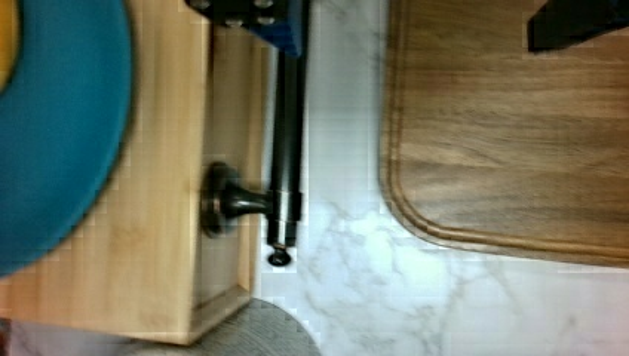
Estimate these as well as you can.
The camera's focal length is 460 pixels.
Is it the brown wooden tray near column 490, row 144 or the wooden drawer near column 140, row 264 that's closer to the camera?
The wooden drawer
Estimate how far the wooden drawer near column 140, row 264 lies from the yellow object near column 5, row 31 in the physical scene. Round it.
15 centimeters
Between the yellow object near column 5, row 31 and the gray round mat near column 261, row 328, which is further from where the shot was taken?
The gray round mat
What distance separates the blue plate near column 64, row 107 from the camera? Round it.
27 centimeters
